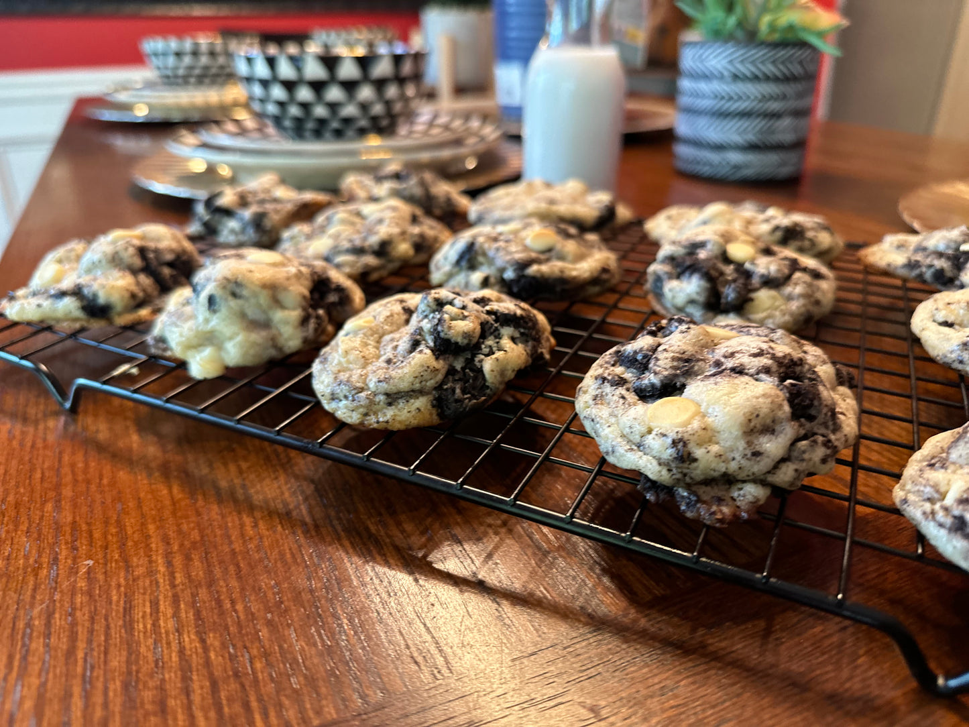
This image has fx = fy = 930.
Based on the photo, the length of the black and white patterned bowl located at (330, 86) is estimated at 15 cm.
Measured across, the ceramic planter located at (744, 108) comes to 13 cm.
The overall length of the silver charger plate located at (216, 176) works out to 32 cm.
The estimated width of the small white pot located at (464, 41) is 11 cm.
The distance between the camera and the small white pot located at (464, 41) comes out to 136 cm.
